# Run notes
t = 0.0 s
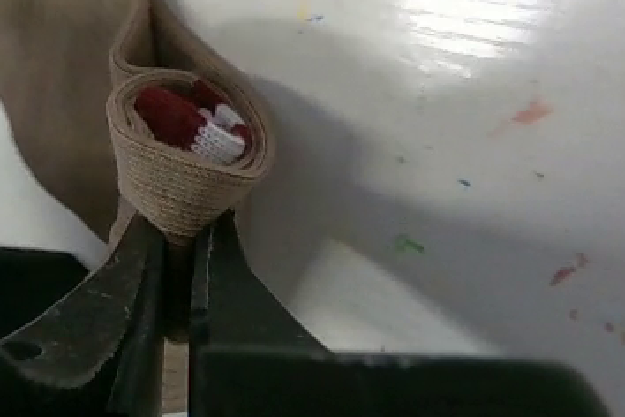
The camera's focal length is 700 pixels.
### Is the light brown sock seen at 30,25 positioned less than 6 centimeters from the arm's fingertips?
No.

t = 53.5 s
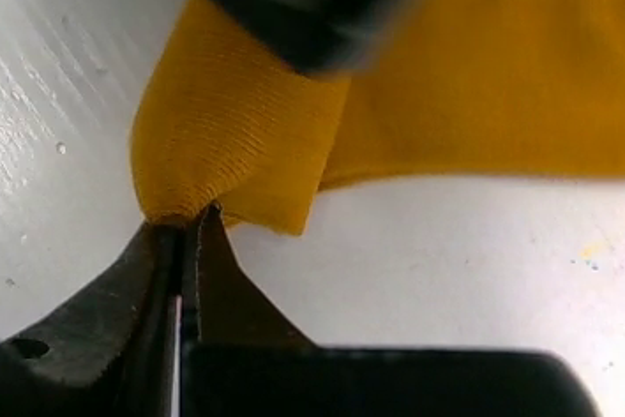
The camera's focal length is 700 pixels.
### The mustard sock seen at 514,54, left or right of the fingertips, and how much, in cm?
Close to 7.9 centimeters right.

